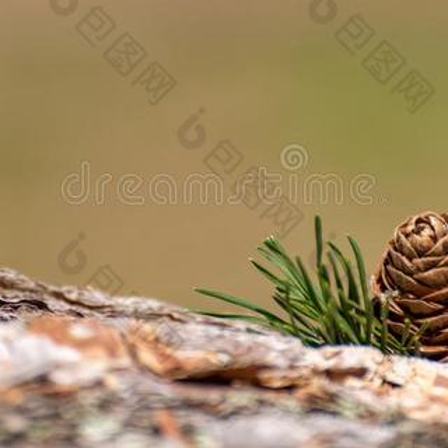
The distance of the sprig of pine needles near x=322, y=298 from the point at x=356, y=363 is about 31 mm.
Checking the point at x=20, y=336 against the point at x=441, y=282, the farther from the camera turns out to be the point at x=441, y=282.
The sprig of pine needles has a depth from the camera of 297 mm.
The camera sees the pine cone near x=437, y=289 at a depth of 300 mm.
